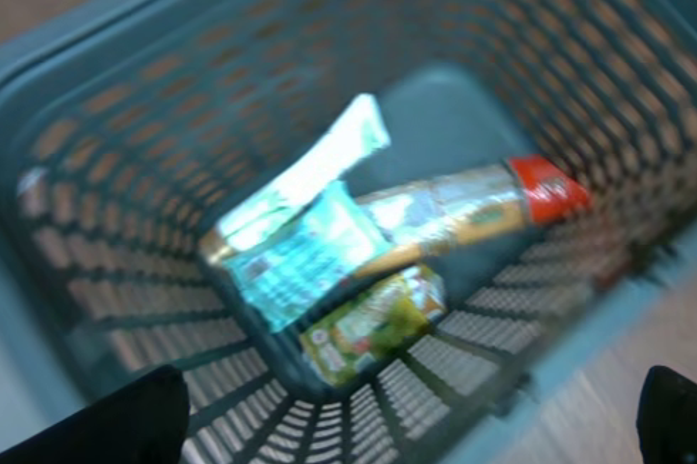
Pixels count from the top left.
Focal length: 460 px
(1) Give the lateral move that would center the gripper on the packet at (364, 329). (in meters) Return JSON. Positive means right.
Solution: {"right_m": -0.037}
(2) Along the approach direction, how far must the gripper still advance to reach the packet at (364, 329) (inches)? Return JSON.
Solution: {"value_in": 10.3}
